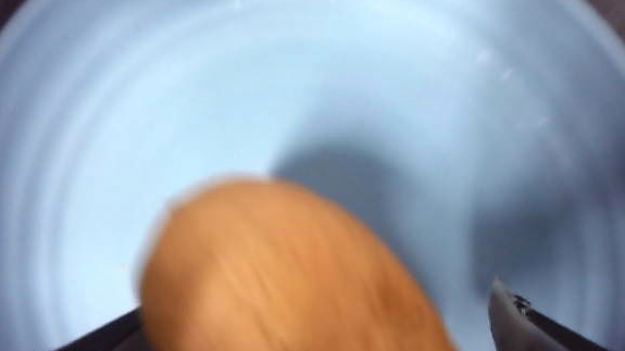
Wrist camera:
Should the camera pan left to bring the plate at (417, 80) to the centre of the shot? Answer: no
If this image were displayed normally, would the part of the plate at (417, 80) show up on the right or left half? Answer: right
